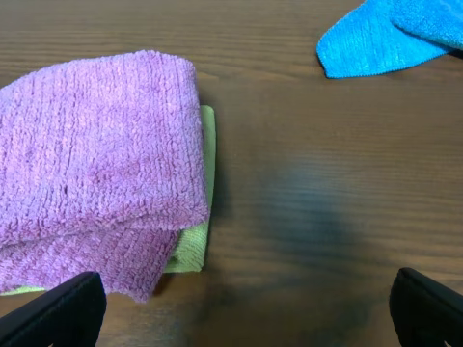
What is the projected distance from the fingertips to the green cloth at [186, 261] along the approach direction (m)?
Around 0.074 metres
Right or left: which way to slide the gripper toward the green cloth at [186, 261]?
Left
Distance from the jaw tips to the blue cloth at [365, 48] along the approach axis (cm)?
Around 24.1 centimetres
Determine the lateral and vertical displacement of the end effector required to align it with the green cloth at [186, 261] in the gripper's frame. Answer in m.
0.032 metres left and 0.057 metres down
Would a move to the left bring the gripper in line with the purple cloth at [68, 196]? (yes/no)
Yes
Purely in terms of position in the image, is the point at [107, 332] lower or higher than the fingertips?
Lower
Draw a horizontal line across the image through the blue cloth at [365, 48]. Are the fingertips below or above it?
Below
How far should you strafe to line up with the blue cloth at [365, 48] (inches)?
4.5 inches right
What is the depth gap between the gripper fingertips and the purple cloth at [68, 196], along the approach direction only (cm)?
Around 6.2 centimetres
